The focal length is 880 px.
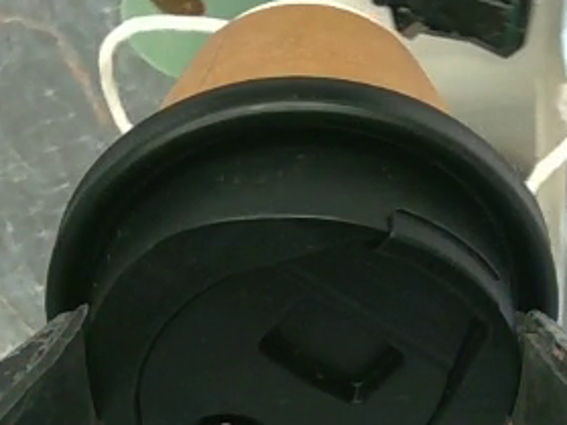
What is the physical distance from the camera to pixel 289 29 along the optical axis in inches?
6.29

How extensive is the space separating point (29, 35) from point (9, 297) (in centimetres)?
18.6

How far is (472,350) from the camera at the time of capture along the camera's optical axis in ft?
0.448

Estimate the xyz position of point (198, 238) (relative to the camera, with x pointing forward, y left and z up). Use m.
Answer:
(0.127, 0.012, -0.004)

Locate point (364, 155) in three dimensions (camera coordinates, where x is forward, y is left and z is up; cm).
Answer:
(13.4, -1.3, 0.9)

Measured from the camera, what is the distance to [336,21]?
0.164 m

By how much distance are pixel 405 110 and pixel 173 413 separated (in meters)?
0.063

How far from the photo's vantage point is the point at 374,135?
0.444 feet

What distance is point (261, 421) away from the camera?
14.8cm

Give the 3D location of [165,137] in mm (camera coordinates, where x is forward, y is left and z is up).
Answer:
(134, 18, 11)

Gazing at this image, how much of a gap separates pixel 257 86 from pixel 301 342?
0.041 metres

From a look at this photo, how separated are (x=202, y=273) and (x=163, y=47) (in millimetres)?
496

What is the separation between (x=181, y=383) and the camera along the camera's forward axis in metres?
0.143

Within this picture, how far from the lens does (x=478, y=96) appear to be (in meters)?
0.481

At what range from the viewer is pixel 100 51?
61.6cm

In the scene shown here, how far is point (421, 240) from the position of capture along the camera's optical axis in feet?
0.414

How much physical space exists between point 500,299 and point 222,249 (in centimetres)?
4.3
